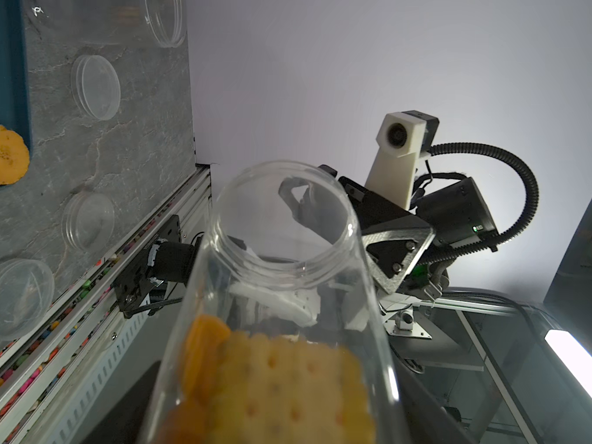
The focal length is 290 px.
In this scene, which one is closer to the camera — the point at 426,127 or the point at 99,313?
the point at 426,127

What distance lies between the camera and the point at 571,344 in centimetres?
73.2

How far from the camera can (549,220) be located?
2.511ft

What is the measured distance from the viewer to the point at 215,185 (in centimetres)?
75.9

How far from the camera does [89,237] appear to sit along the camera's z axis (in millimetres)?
322

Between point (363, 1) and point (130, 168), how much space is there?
1.704 feet

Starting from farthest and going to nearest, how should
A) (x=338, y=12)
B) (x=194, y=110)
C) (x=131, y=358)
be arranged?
(x=194, y=110), (x=338, y=12), (x=131, y=358)

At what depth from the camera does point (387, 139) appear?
10.33 inches

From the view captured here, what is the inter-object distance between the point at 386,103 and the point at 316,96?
151 millimetres

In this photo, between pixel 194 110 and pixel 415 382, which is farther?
pixel 194 110

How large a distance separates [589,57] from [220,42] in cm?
72.2

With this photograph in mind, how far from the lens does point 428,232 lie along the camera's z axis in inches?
9.57

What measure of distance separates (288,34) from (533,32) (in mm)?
463

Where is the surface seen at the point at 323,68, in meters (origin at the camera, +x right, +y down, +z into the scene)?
(0.056, -0.306, 0.624)

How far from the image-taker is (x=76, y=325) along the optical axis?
0.327 meters

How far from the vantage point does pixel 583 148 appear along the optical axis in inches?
27.07

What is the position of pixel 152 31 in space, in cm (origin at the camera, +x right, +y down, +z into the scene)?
(-11.9, -14.7, 22.5)
